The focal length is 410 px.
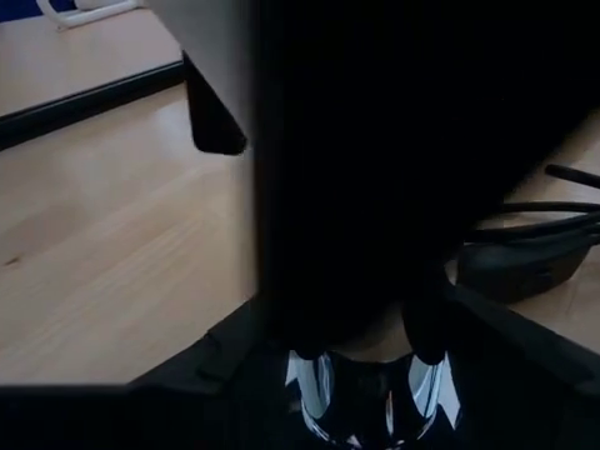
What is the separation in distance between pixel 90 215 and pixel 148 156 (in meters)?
0.09

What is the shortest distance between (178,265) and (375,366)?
0.462 ft

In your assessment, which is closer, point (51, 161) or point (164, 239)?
point (164, 239)

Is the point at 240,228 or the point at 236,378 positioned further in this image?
the point at 240,228

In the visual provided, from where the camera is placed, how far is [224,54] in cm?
5.9

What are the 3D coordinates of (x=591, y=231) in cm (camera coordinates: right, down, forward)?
(13.0, 0.3, 17.0)

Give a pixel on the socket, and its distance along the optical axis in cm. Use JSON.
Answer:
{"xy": [369, 394], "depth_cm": 9.8}

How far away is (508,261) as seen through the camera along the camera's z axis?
0.16 m

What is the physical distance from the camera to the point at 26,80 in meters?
0.54

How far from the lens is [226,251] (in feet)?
0.71

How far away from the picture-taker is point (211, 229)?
0.774 ft

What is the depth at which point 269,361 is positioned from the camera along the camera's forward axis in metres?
0.08

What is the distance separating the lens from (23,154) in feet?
1.17

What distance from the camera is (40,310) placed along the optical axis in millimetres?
192

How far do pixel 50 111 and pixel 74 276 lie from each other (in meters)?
0.26

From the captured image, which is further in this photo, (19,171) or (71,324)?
(19,171)

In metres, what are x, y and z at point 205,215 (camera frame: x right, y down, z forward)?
(-0.057, -0.006, 0.250)

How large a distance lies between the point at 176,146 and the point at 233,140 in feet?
0.85
